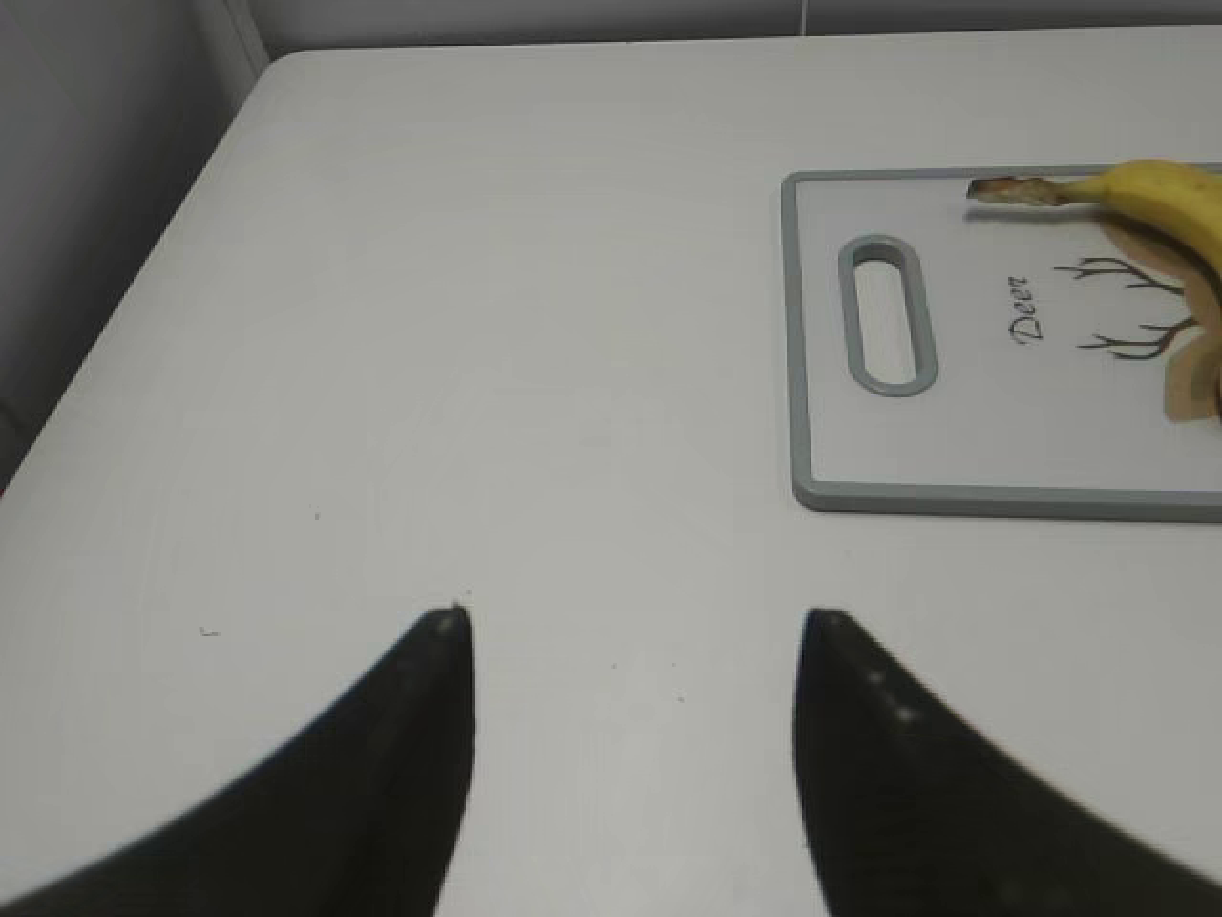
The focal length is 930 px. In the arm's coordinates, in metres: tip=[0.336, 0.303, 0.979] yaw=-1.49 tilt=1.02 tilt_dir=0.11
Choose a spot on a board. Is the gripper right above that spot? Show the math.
Board: at (957, 495)
Spot straight below the gripper: below the picture
Gap right in the picture ≈ 0.126 m
Gap up in the picture ≈ 0.170 m
Picture right, in the arm's axes = (cos(yaw), sin(yaw)) = (cos(-1.49), sin(-1.49)) = (0.081, -0.997)
Picture up, in the arm's axes = (-sin(yaw), cos(yaw)) = (0.997, 0.081)
Move = gap right × picture right + gap up × picture up = 0.126 × (0.081, -0.997) + 0.170 × (0.997, 0.081) = (0.180, -0.112) m
Target = tip + move = (0.336, 0.303) + (0.180, -0.112) = (0.516, 0.191) m
Distance to move = √(0.180² + (-0.112)²) = 0.212 m
Lined up (within 0.02 m)? 0.212 ≥ 0.02, so no
